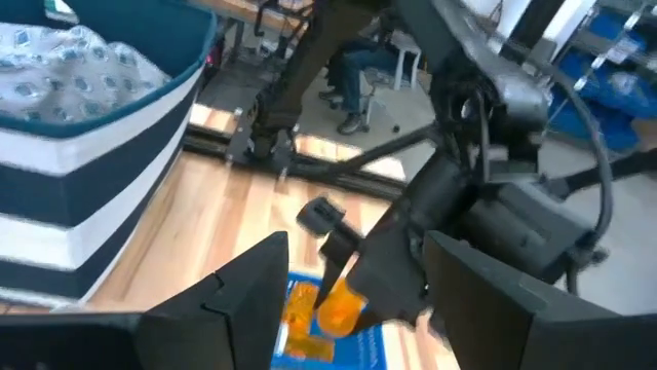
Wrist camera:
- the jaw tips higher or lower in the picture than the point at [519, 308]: higher
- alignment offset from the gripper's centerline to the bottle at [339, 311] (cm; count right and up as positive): (-0.2, -17.9)
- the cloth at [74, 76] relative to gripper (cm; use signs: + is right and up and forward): (-29.0, 4.8, 28.0)
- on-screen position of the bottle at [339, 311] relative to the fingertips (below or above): below
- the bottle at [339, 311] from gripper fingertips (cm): 25.3
